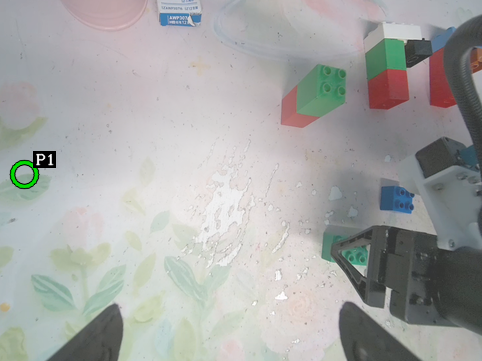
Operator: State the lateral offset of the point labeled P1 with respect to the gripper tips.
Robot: Roughly 20.5 centimeters left for the point labeled P1.
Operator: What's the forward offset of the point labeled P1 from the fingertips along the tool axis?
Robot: 13.7 centimeters along the approach axis.
